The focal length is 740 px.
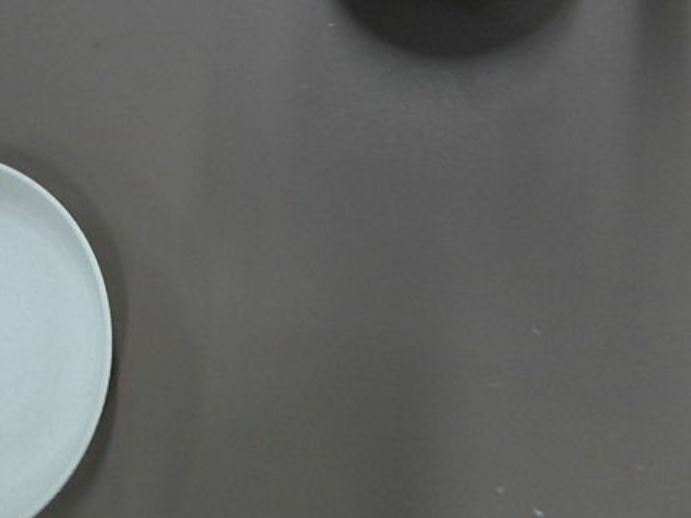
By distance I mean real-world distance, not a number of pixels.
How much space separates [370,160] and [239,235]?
78 mm

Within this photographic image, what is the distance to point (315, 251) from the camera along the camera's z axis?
37.7 centimetres

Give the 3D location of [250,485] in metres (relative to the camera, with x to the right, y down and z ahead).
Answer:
(-0.047, 0.110, 0.365)

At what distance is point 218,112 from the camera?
388 millimetres

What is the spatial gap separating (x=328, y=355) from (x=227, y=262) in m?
0.070

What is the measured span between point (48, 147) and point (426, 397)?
0.787ft

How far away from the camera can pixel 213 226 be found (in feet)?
1.253

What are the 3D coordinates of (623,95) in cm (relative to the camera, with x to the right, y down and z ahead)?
(13.8, -8.2, 37.7)

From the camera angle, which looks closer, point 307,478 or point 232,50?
point 307,478

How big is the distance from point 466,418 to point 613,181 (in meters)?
0.136

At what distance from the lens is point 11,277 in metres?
0.382

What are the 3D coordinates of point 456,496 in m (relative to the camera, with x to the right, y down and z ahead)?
(0.052, 0.111, 0.360)

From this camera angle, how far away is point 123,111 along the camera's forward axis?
392mm

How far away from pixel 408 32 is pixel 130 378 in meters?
0.231

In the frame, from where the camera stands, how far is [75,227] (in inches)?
14.14

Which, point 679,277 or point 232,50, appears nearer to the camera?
point 679,277

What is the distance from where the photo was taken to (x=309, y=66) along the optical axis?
38.8cm

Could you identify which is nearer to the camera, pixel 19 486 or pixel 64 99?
pixel 19 486

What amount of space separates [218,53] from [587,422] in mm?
263

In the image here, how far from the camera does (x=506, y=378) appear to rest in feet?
1.197

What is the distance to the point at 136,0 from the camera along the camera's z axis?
39.9 centimetres
